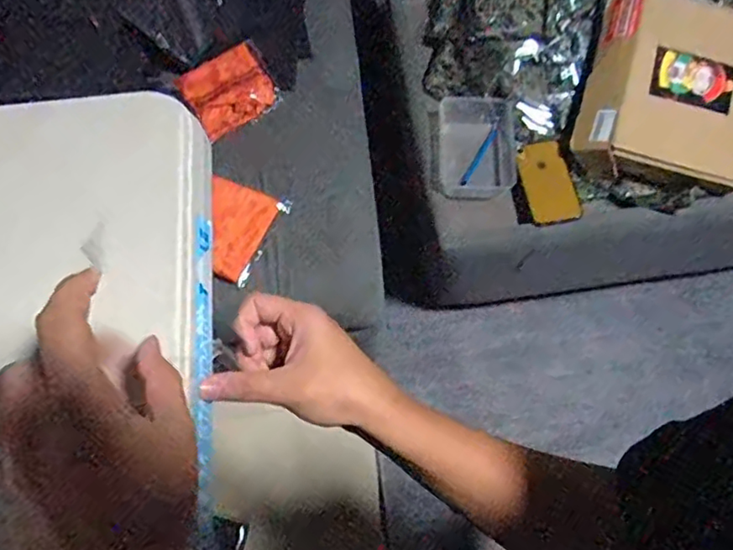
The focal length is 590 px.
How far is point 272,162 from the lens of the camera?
2.762 ft

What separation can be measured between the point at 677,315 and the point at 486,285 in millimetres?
370

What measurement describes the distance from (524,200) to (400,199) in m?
0.23

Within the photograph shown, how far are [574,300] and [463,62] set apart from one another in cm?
48.2

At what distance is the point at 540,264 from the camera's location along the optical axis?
40.62 inches

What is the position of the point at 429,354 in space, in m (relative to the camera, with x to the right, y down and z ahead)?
(0.120, 0.151, 1.111)

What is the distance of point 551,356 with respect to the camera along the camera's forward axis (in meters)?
1.10

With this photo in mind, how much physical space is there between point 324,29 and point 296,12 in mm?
50

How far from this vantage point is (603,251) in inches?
38.63

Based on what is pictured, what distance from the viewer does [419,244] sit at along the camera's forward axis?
108.4cm

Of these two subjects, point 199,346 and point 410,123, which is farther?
point 410,123

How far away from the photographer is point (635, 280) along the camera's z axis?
3.415ft

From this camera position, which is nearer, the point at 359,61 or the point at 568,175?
the point at 568,175

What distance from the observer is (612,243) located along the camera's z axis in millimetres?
959

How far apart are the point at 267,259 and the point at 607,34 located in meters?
0.65

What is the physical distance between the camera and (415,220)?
3.431 feet

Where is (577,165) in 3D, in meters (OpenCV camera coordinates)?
(0.322, -0.168, 0.879)

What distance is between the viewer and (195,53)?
34.78 inches

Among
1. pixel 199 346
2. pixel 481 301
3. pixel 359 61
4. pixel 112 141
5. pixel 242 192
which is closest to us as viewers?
pixel 199 346

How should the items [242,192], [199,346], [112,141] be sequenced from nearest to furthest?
[199,346], [112,141], [242,192]

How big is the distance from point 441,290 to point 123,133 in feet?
2.46

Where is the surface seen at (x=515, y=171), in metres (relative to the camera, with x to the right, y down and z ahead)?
(0.239, -0.165, 0.924)

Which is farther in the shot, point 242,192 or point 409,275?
point 409,275
